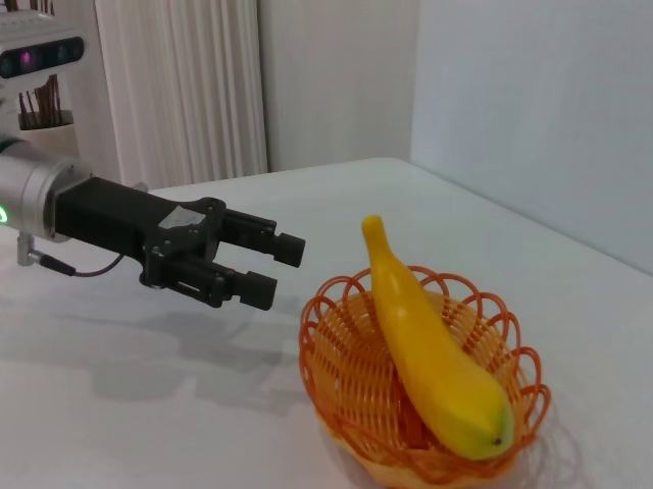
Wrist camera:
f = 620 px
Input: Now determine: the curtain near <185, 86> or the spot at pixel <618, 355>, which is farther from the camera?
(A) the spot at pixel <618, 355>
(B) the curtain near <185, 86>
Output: B
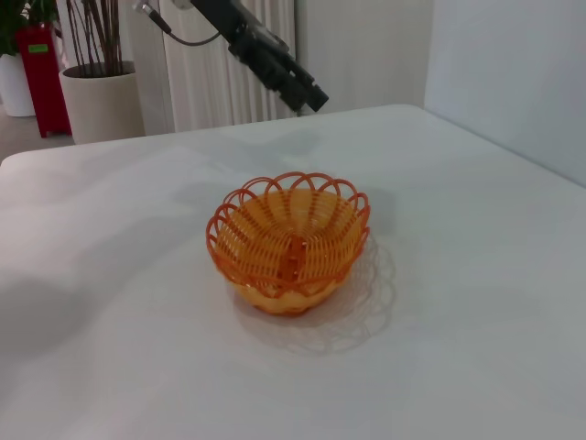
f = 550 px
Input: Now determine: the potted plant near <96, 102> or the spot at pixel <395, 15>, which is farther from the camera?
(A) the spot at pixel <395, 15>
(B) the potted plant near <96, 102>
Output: B
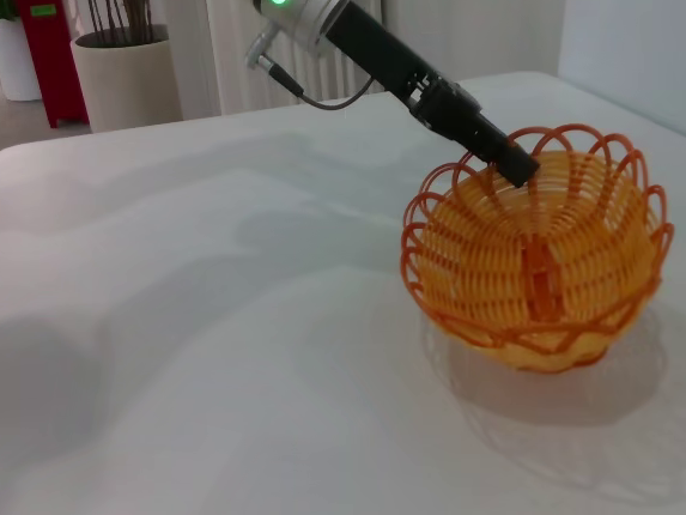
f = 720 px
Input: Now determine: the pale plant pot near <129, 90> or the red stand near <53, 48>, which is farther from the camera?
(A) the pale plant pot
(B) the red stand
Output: B
